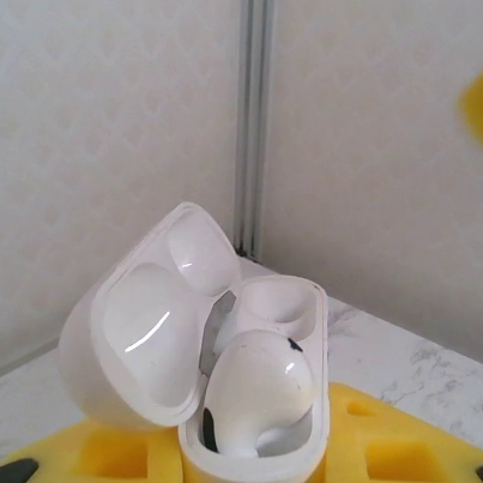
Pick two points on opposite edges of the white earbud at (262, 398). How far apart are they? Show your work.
Physical size ~ 1.4 cm
Endpoints: (209, 377), (303, 415)
Apparent size = sqrt((303 - 209)**2 + (415 - 377)**2) = 101 px
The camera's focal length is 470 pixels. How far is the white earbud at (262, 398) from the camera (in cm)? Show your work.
Depth = focal length * physical size / apparent size = 470 * 1.4 / 101 = 6.5 cm
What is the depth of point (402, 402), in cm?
52.3
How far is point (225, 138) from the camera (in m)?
0.733
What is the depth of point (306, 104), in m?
0.691
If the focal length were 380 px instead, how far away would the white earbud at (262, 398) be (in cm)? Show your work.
Depth = focal length * physical size / apparent size = 380 * 1.4 / 101 = 5.3 cm
